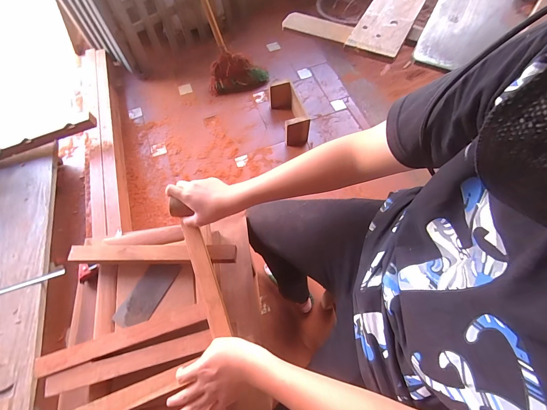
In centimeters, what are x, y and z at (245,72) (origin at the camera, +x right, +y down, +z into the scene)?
(-15.6, -73.8, 157.6)

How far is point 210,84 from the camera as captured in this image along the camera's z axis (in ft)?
5.226

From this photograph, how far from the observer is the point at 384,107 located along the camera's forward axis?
1496 mm

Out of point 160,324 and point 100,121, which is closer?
point 160,324

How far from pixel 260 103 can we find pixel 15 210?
1.231 meters

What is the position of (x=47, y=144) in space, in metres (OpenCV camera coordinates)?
(-1.016, -0.272, 1.273)

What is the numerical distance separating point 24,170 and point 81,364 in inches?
47.75

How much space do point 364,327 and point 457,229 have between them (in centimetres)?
19.9

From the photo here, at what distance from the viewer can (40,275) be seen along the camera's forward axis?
1.049m

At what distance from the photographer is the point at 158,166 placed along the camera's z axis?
140.6 centimetres

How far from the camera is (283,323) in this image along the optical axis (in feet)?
3.428

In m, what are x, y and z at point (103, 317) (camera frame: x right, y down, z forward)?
(-0.341, 0.225, 0.567)

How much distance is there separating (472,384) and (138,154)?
1.539 metres

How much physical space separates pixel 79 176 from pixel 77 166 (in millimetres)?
80

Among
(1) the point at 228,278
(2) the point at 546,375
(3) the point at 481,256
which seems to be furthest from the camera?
(1) the point at 228,278

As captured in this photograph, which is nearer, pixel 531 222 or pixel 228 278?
pixel 531 222

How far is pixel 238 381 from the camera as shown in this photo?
41.3cm

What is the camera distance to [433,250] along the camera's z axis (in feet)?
1.038

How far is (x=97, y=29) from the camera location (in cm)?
160.6

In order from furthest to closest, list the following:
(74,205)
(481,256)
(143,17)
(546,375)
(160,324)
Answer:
(143,17) → (74,205) → (160,324) → (481,256) → (546,375)

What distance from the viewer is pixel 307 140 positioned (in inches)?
55.94

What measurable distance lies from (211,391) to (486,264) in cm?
40.2

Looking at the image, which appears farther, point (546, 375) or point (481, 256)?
point (481, 256)
